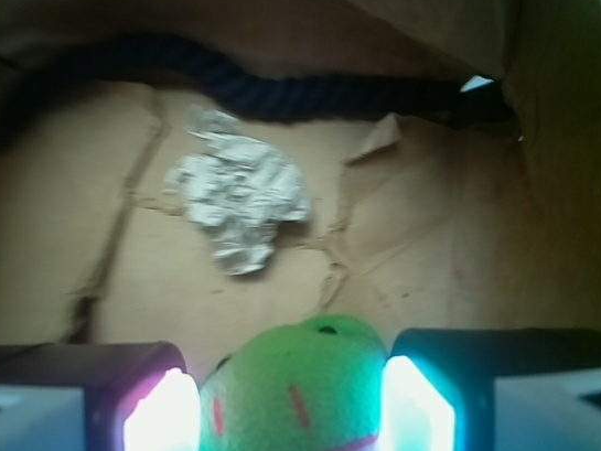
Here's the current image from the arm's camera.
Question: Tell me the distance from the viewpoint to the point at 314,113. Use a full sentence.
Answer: The point at 314,113 appears at a camera distance of 191 millimetres.

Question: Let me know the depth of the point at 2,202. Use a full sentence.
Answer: The distance between the lens and the point at 2,202 is 178 millimetres.

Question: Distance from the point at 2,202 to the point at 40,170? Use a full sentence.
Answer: The point at 2,202 lies at a distance from the point at 40,170 of about 26 millimetres.

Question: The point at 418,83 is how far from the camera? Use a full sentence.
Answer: The z-distance from the camera to the point at 418,83 is 184 millimetres.

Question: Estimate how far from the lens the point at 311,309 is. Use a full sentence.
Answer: The estimated depth of the point at 311,309 from the camera is 171 millimetres.

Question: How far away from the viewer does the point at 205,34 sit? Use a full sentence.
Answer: The point at 205,34 sits 182 millimetres from the camera.

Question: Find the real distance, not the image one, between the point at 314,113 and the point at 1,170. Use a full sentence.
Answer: The segment joining the point at 314,113 and the point at 1,170 has a length of 177 millimetres.

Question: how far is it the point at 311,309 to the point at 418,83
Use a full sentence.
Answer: Measured point to point, the point at 311,309 and the point at 418,83 are 123 millimetres apart.

